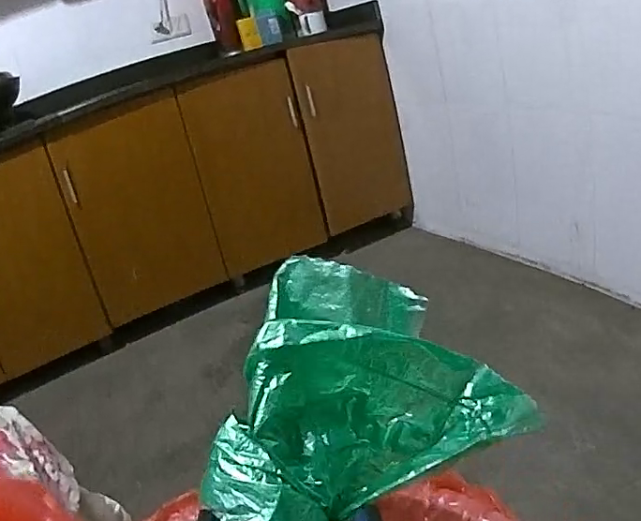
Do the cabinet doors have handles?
Yes, metal-looking ones.
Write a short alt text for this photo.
A tilted view of a kitchen with a crumpled plastic bag in the foreground, cabinets along a dark counter and a bare grey floor.
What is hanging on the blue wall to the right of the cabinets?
The wall to the right of the cabinets is white, not blue, and nothing is seen hanging on it.
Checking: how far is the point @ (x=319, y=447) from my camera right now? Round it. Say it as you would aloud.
twelve centimetres
